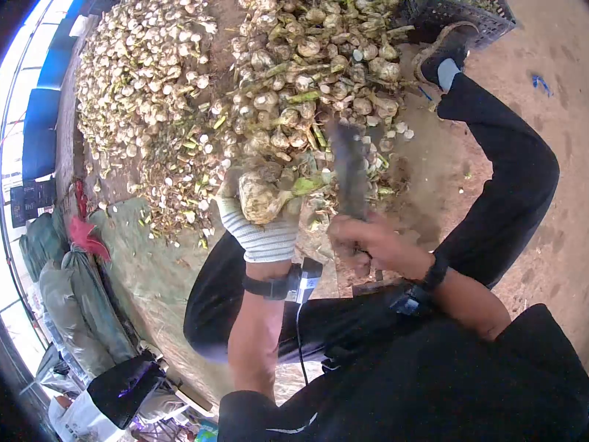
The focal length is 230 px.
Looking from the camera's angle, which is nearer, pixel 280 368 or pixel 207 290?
pixel 207 290

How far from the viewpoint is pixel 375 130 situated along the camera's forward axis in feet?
1.881

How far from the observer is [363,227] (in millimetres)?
262

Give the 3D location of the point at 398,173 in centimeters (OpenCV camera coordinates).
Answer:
(29.5, -13.3, 58.5)

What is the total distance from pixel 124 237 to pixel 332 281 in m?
1.259

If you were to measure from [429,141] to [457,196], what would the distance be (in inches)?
7.35

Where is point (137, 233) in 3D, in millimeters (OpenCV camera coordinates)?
(-862, 77, 1019)

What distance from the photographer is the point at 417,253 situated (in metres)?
0.265

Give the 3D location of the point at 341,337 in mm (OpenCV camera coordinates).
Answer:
(85, 222, 381)

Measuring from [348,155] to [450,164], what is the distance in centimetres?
31.6

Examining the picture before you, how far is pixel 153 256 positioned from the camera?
0.995m

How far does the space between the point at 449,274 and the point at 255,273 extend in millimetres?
274

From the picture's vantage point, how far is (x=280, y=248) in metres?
0.293

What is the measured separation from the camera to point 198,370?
1.177 m

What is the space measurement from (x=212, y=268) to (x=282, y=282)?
213mm

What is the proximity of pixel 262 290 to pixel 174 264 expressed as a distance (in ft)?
2.750

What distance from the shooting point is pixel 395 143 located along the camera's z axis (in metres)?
0.568

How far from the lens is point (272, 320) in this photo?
310mm

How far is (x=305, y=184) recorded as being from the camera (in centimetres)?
27.5
